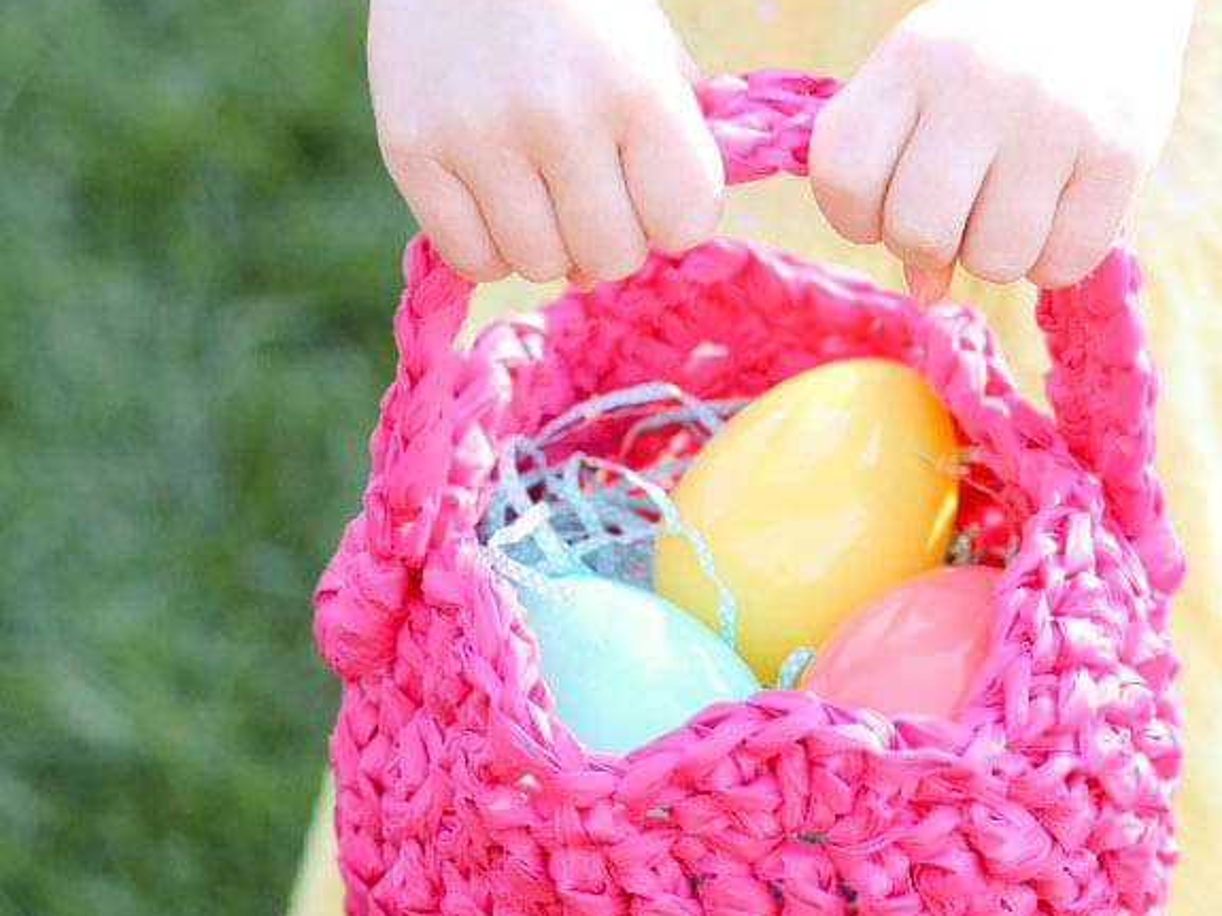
- Teleop here, how wide is the blue plastic egg at (628, 662) so I can set the jaws? Answer in inches.
- 1.6 inches.
- What's the actual width across the yellow plastic egg at (812, 502)? Answer in inches.
- 1.6 inches.
- how long is the yellow plastic egg at (812, 502) actually, not in the image
Answer in inches.
- 2.3 inches.
- What's the z-distance of the basket handle at (1063, 315) from the camera? Answer in inches.
- 28.2 inches.
